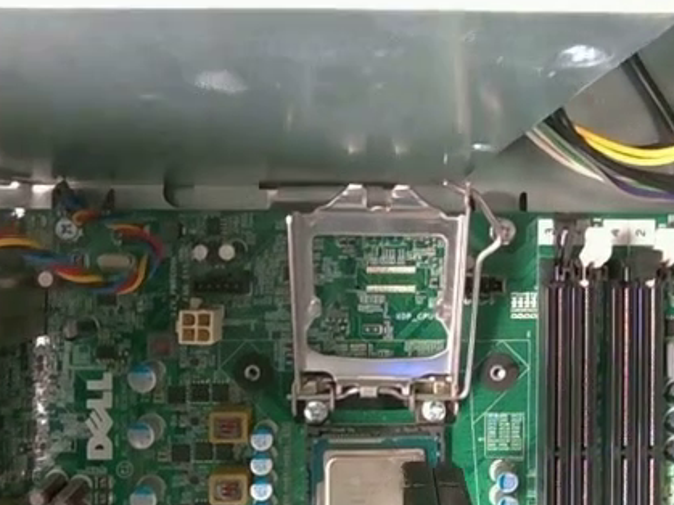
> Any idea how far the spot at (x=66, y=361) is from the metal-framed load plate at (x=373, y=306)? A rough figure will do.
Estimated: 9cm.
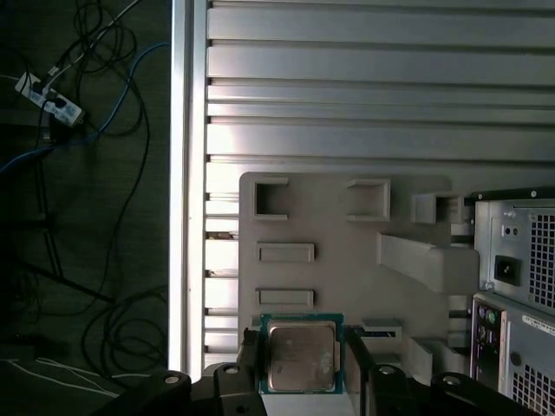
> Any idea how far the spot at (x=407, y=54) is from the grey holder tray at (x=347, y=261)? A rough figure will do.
Estimated: 22cm.
